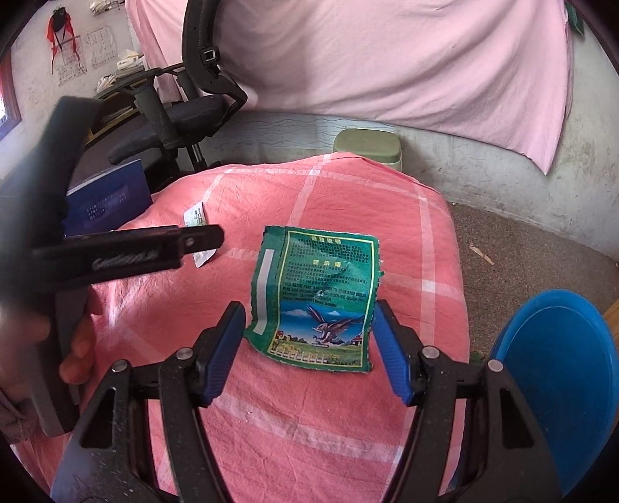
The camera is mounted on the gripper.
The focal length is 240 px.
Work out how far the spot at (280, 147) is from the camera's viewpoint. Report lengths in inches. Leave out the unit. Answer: 40.6
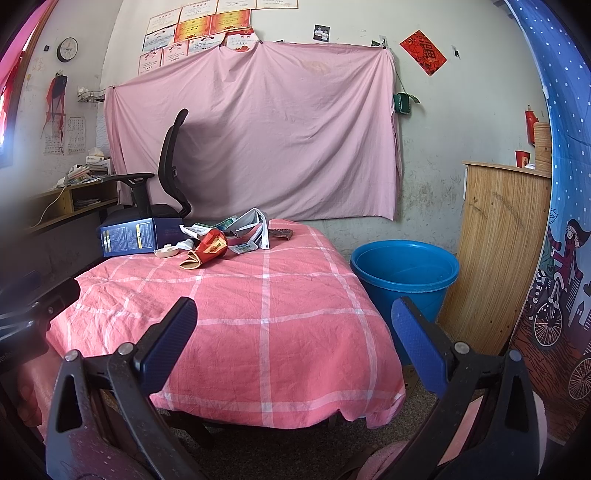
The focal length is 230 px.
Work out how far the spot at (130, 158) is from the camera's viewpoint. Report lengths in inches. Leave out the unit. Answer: 43.6
